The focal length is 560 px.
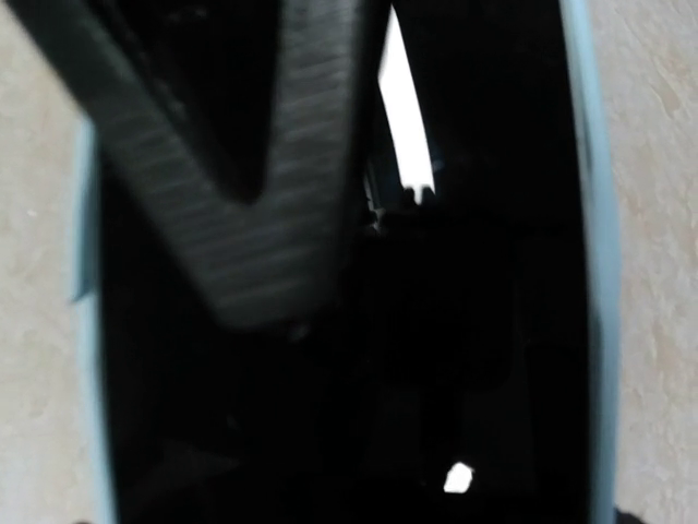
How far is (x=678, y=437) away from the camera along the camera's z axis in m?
0.311

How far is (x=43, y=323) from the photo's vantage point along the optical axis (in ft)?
0.694

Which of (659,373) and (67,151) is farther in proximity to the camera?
(659,373)

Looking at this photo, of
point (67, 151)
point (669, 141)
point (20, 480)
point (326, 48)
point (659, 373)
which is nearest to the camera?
point (326, 48)

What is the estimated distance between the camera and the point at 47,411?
0.204 metres

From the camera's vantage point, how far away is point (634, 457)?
0.967ft

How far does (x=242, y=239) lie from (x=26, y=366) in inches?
7.28

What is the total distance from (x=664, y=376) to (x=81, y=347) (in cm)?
32.9

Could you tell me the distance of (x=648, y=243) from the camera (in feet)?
1.117

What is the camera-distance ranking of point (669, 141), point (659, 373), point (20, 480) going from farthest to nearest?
point (669, 141), point (659, 373), point (20, 480)

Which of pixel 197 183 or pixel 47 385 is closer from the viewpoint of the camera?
pixel 197 183

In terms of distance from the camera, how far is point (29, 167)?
0.737 ft

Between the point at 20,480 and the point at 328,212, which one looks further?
the point at 20,480

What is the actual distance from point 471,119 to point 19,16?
6.2 cm

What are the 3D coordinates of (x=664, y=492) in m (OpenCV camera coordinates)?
(0.196, 0.141, 0.297)

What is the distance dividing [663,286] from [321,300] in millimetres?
342

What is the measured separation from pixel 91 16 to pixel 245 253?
3.7cm

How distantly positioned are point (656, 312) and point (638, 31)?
0.776ft

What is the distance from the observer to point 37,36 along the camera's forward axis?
6.5cm

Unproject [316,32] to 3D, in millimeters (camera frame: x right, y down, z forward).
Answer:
(-3, -27, 63)

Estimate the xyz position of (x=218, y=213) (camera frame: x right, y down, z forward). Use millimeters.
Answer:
(-16, -6, 68)

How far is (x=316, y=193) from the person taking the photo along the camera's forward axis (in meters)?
0.066

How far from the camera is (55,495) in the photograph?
19.7 cm
